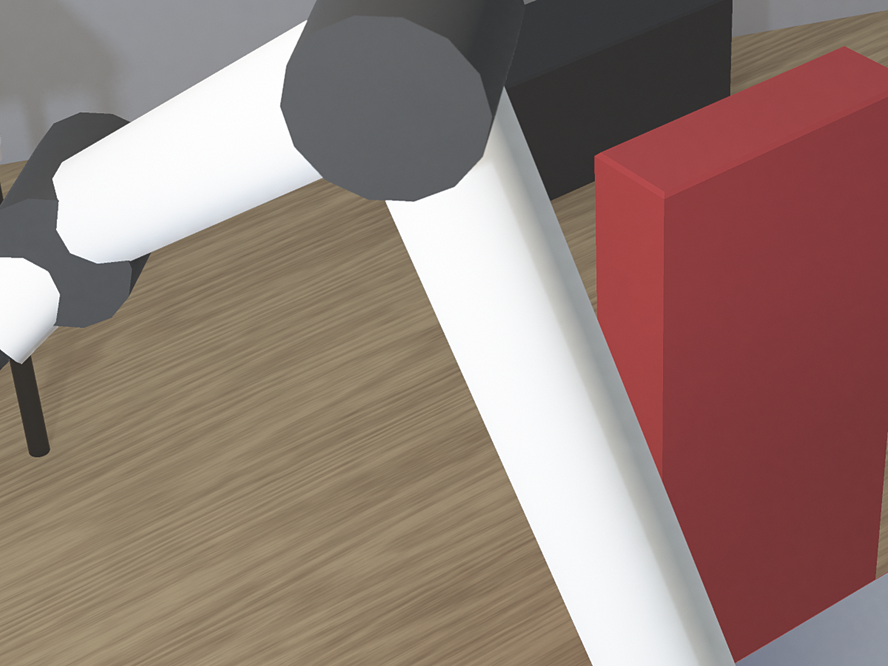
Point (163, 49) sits 11.2 feet from the camera.
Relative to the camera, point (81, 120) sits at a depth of 3.4 feet.
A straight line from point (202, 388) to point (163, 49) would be 2.3 feet long.
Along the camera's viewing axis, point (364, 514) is 8.9 feet out.
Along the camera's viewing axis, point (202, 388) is 9.6 feet out.
